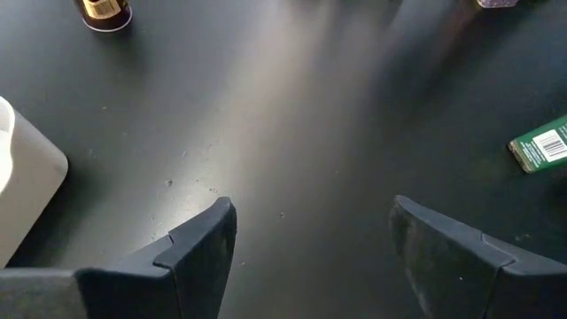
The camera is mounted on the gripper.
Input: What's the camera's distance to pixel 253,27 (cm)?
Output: 40.4
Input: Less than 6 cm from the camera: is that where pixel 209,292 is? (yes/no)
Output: No.
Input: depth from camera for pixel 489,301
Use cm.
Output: 6.1
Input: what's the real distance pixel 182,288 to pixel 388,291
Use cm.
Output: 28.1
